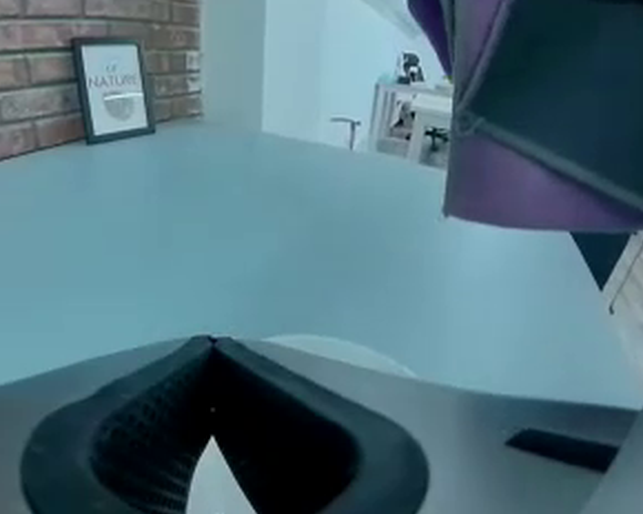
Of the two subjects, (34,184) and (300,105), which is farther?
(300,105)

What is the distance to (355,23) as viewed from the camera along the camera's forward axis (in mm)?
1911

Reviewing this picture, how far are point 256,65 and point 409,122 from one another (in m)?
3.044

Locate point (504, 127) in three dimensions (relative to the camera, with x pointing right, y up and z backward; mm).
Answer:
(90, 56, -155)

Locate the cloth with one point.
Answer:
(542, 60)

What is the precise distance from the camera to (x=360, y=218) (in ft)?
1.380

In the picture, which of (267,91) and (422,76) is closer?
(267,91)

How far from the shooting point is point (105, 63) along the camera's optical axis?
1.501ft

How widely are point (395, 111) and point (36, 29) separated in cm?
325.4

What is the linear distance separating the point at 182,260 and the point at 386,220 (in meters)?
0.251

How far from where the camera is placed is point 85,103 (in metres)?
0.450

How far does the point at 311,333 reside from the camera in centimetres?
25.6

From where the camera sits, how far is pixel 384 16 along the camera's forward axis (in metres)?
2.535

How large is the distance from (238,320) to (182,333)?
4.2 centimetres

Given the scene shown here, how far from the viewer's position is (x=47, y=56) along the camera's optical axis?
36.8 centimetres

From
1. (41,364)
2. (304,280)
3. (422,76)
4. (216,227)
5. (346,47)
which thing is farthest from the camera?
(422,76)

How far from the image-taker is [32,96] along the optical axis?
0.374m

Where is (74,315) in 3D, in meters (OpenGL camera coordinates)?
(-0.173, -0.053, -0.205)
